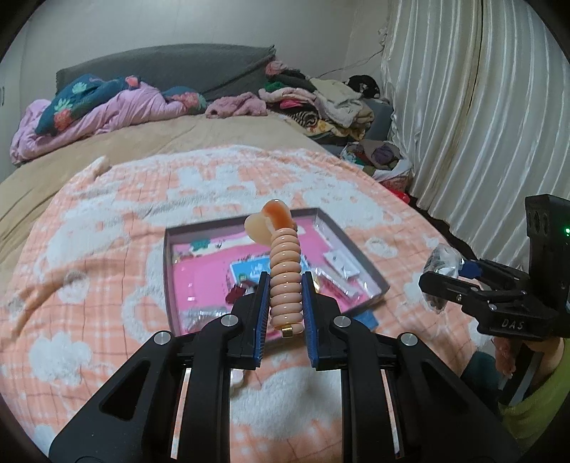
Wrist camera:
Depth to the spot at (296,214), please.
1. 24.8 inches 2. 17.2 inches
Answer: 2
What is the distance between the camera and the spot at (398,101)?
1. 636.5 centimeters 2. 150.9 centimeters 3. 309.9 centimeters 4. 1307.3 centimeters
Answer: 2
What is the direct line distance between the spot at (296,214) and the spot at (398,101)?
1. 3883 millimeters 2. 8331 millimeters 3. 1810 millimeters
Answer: 3
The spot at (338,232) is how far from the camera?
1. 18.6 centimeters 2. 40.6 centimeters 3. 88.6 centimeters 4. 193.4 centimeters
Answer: 2
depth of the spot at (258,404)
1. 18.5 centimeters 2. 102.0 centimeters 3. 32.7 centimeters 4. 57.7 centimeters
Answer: 1
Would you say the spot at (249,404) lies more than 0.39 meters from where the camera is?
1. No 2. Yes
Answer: 1
